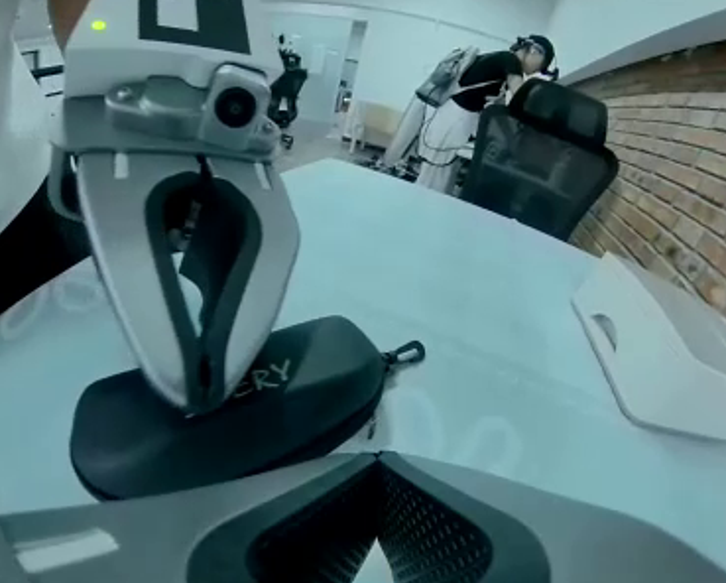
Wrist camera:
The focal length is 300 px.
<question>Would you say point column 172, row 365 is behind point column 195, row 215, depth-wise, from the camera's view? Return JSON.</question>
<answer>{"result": false}</answer>
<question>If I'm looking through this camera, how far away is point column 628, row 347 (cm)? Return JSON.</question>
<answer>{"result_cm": 22.2}</answer>
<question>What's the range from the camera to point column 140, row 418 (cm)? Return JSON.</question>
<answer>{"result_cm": 9.9}</answer>
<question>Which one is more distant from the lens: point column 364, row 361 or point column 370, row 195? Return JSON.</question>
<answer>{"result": "point column 370, row 195"}</answer>
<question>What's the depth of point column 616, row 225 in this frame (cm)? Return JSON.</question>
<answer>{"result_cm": 80.6}</answer>
